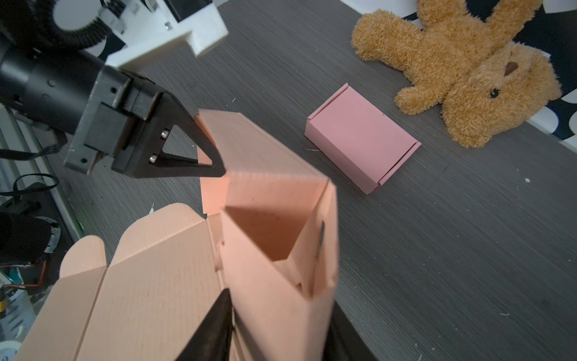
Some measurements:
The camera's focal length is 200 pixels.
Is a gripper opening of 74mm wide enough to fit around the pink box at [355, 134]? No
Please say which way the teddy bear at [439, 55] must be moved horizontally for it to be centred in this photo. Left
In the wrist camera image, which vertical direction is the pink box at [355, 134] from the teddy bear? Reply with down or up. Down
